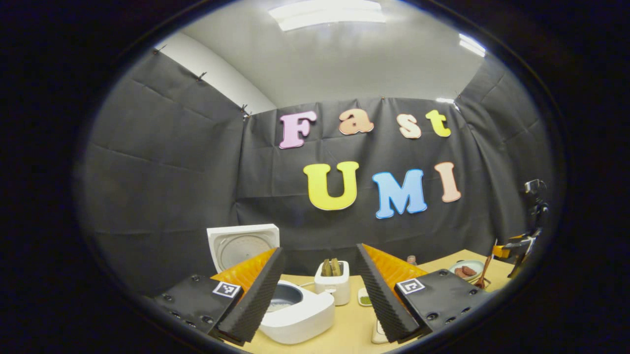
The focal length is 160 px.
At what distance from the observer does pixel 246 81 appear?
6.751 feet

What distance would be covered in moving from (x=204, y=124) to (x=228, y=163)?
0.384 meters

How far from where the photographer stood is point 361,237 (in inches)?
33.81

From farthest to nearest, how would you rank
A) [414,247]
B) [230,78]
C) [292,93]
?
[292,93] → [230,78] → [414,247]

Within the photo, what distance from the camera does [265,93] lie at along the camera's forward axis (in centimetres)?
253.3

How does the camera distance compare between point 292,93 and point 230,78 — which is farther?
point 292,93

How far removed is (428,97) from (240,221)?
342.3 centimetres

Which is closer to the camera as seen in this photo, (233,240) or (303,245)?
(233,240)

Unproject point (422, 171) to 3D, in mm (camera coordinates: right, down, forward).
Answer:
(708, -60, 877)

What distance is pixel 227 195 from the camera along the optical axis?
98.5cm

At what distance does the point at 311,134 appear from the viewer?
1.104 m

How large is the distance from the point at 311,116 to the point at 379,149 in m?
0.597

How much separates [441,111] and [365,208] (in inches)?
47.93

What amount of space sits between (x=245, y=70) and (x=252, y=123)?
1.825m

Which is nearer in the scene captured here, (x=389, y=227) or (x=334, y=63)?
(x=389, y=227)

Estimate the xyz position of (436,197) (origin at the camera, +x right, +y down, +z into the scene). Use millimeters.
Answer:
(791, 133, 811)

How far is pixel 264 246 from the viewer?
49.4 centimetres

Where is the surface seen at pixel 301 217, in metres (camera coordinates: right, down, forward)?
(-0.091, 0.266, 0.940)

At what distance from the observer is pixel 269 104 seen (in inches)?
107.79

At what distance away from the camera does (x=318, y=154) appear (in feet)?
3.428

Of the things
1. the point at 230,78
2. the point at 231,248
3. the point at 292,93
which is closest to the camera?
the point at 231,248

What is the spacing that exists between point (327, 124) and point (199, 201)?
42.02 inches

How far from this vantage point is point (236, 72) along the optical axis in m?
1.807
